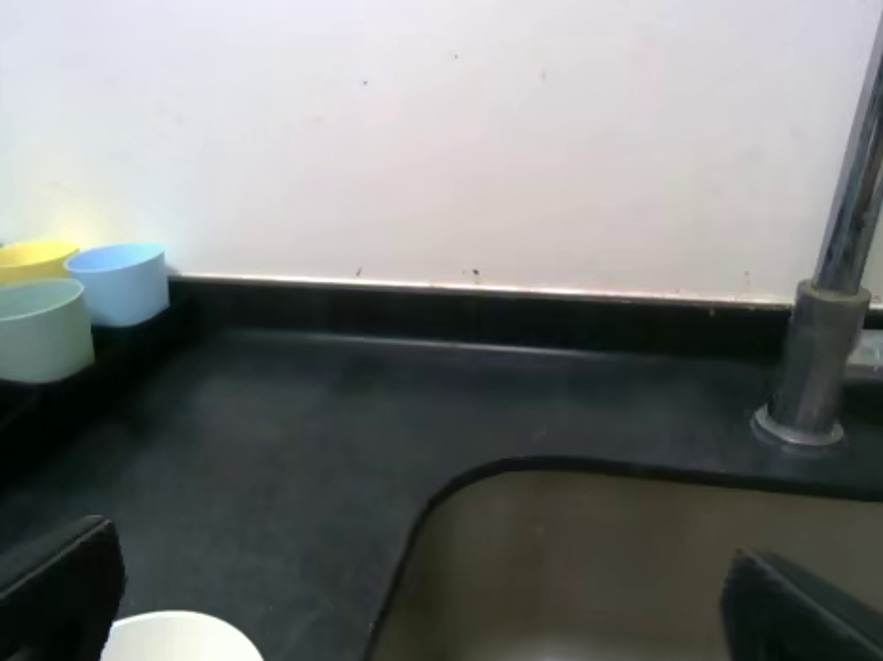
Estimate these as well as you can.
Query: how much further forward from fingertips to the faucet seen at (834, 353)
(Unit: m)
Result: 0.254 meters
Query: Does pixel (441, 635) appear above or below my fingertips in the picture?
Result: below
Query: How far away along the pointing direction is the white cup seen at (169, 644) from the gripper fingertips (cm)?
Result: 5.2 centimeters
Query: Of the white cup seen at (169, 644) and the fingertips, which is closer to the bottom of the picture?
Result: the white cup seen at (169, 644)
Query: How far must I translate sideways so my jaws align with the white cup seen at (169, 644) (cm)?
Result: left: 7.9 centimeters
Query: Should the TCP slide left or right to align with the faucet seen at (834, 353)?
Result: right
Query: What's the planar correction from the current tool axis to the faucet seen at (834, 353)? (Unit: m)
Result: right: 0.239 meters, down: 0.100 meters
